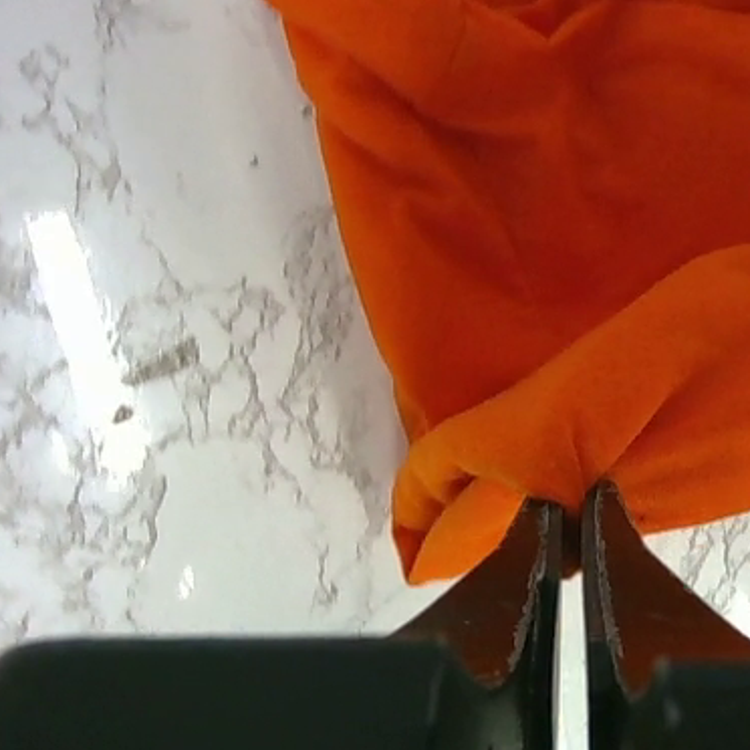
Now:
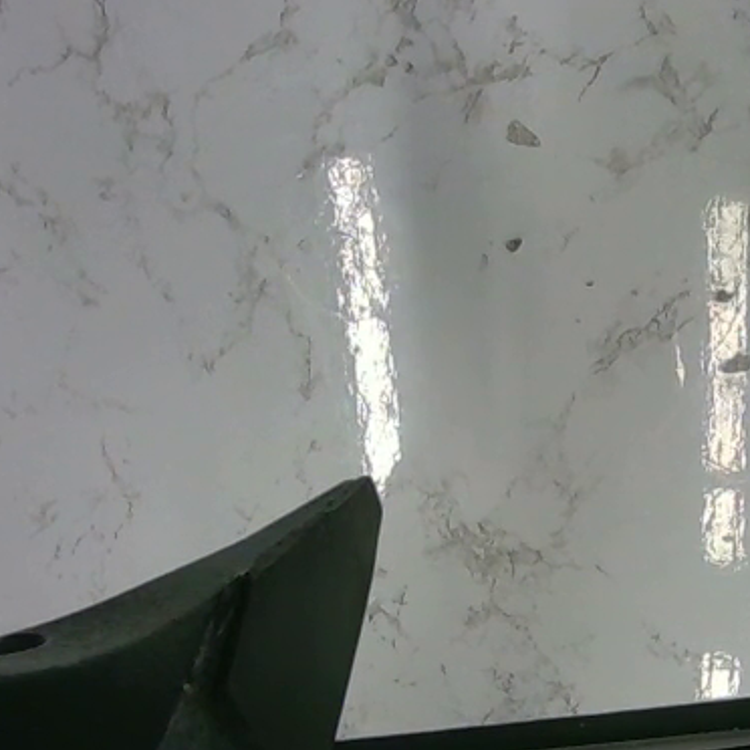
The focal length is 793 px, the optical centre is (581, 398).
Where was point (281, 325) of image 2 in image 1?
out of view
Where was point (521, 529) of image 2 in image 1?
out of view
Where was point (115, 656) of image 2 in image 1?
on the gripper
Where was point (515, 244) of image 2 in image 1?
out of view
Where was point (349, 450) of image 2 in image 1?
out of view
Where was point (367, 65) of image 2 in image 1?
out of view
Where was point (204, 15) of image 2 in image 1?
out of view
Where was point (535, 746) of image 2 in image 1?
out of view
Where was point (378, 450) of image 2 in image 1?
out of view
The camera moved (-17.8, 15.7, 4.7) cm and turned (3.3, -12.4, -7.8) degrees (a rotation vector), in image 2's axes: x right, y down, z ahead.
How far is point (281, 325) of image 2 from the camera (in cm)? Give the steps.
Same point in image 1: out of view, so can't triangulate
Depth by eye ≈ 25.2 cm
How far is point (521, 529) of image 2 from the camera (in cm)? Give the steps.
Same point in image 1: out of view, so can't triangulate
Depth by eye ≈ 28.2 cm
